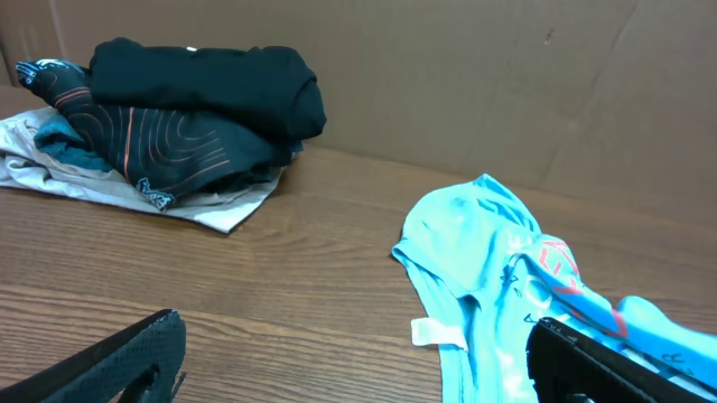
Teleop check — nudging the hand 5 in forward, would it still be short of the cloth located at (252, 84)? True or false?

true

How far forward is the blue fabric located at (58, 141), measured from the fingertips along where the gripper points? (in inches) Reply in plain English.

10.5 in in the pointing direction.

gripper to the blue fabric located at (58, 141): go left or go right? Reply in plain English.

For the blue fabric located at (58, 141), it's left.

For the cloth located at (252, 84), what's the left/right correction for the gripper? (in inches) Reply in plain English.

For the cloth located at (252, 84): 4.5 in left.

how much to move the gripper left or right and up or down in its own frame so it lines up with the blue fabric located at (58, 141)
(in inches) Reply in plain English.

Shift 11.4 in left and 1.1 in down.

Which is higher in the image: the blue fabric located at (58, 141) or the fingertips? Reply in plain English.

In the image, the blue fabric located at (58, 141) appears higher than the fingertips.

